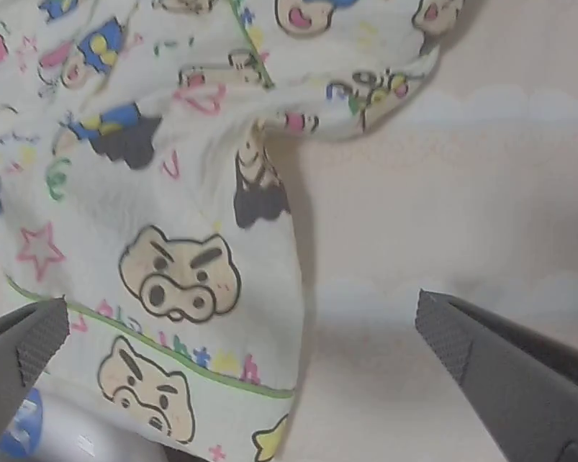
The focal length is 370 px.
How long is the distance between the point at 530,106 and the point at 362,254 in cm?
9.5

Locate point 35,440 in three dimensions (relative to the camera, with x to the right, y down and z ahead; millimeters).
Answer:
(-256, 245, 340)

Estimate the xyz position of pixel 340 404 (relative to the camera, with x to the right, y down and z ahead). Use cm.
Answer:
(2.0, 6.5, 14.0)

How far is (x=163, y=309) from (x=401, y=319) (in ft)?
0.303

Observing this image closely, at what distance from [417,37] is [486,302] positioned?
106mm

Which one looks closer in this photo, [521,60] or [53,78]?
[521,60]

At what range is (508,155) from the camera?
140 mm

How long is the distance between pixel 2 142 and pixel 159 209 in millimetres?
132

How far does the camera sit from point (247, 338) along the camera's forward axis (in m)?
0.145

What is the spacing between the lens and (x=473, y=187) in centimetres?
14.1

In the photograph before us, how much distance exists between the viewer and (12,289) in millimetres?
171

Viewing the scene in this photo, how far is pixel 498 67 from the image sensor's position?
14.4 cm

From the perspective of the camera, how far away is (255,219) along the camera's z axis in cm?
14.7

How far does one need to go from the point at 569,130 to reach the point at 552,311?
7.3cm

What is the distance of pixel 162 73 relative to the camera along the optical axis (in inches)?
6.40

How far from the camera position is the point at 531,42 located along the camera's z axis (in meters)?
0.143

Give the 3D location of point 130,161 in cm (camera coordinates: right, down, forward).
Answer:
(-7.1, -2.9, 15.7)

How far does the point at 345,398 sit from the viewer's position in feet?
0.461

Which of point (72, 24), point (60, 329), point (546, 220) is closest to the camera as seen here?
point (60, 329)

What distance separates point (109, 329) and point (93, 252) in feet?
0.115

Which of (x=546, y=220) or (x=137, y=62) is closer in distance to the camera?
(x=546, y=220)

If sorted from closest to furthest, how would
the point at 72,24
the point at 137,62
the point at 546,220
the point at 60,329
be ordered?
the point at 60,329
the point at 546,220
the point at 137,62
the point at 72,24

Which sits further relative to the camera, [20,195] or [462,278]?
[20,195]
